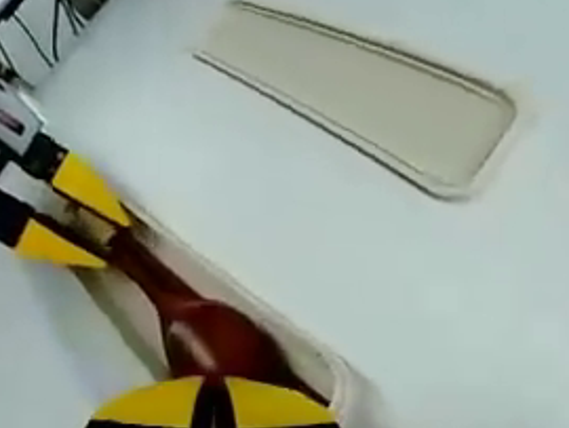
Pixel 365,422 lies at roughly 121 millimeters from the camera.
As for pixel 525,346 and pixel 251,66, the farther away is pixel 251,66.
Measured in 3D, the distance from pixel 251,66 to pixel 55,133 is 193 millimeters.
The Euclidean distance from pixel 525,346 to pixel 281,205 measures 105 millimeters.
